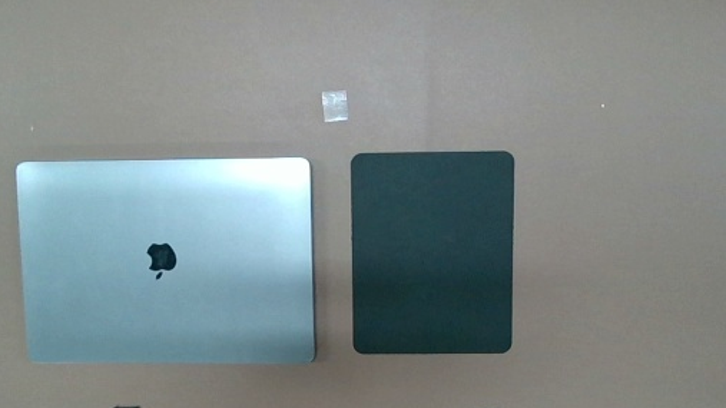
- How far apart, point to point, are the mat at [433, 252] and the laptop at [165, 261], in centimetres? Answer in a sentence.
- Between the mat at [433, 252] and the laptop at [165, 261], the distance is 27.4 centimetres.
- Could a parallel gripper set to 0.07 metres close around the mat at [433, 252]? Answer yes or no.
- no
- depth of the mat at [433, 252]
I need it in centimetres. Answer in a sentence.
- The camera is separated from the mat at [433, 252] by 56.6 centimetres.
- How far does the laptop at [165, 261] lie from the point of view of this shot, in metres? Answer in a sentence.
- The estimated depth of the laptop at [165, 261] from the camera is 0.567 metres.
